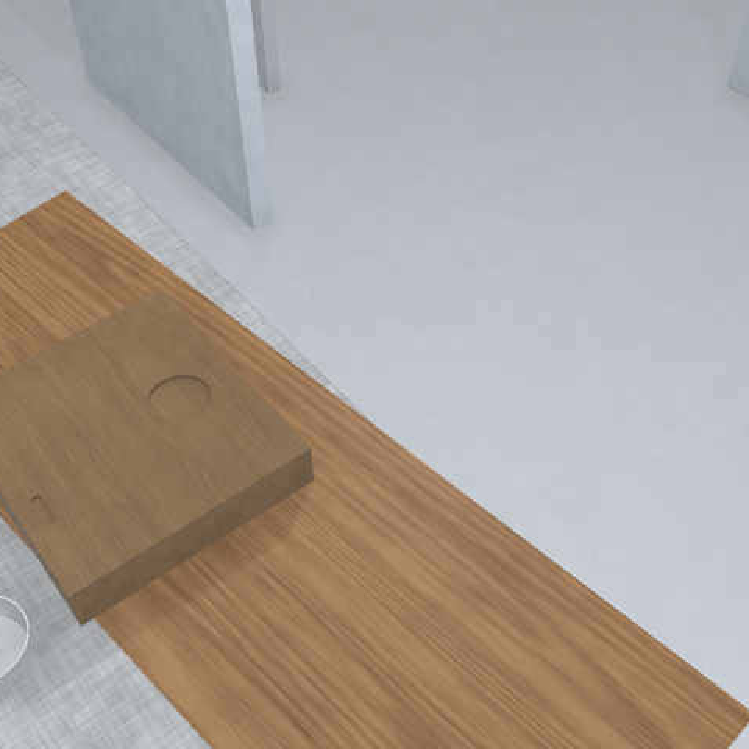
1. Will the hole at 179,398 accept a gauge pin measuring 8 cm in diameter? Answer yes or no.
No
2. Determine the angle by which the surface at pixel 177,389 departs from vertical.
Approximately 89 degrees
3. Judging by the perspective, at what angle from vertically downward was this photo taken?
Approximately 41 degrees
